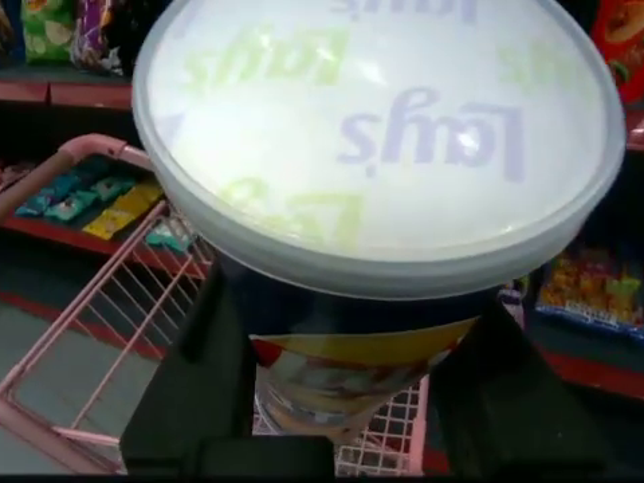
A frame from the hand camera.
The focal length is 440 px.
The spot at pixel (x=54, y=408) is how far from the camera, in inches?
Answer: Estimated at 56.3 inches.
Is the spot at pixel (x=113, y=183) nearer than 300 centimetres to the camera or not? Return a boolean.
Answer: True
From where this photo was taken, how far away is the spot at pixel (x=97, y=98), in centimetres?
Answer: 77.3 centimetres.
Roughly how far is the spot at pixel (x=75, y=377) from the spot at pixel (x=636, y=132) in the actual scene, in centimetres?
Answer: Roughly 169.3 centimetres in a straight line.
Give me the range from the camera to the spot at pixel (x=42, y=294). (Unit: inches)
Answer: It's 64.9 inches away.
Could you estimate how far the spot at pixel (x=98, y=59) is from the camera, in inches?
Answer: Maybe 30.2 inches.
